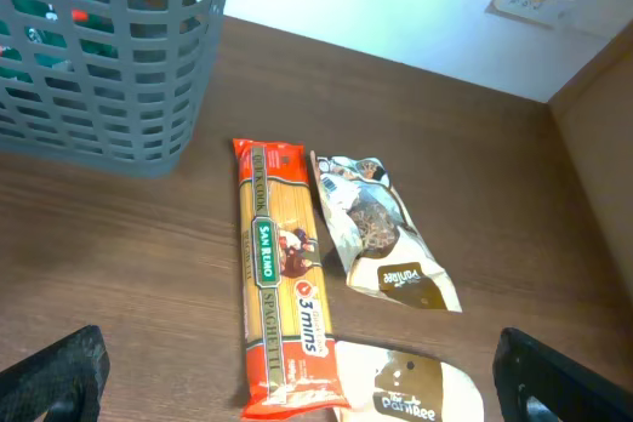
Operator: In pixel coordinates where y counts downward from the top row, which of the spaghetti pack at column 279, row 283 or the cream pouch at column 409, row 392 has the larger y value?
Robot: the cream pouch
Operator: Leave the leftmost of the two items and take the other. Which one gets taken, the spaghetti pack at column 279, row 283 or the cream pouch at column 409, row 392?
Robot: the cream pouch
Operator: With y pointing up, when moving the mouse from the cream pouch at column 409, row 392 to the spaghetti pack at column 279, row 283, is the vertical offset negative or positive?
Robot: positive
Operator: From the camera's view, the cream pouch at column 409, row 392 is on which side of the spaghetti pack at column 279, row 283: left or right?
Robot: right
